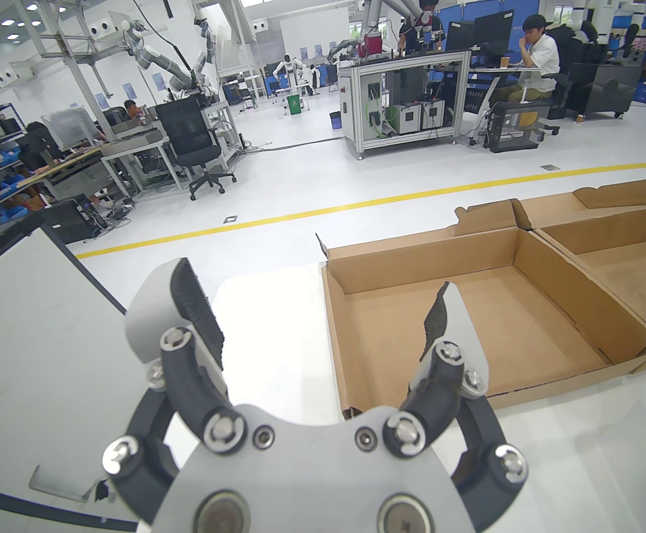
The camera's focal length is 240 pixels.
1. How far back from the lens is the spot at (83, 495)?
30.0 centimeters.
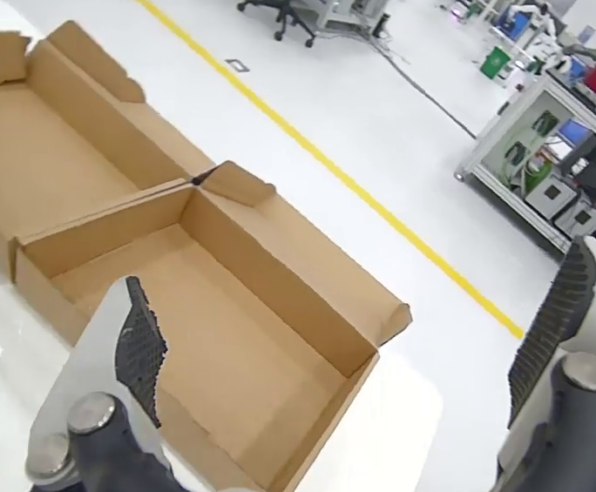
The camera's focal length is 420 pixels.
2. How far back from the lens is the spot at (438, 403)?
57.2 centimeters.
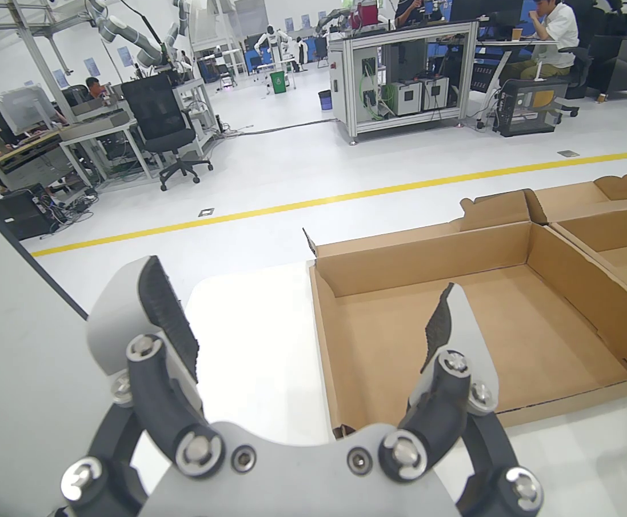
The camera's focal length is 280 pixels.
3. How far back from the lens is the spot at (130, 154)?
354.2 centimeters.
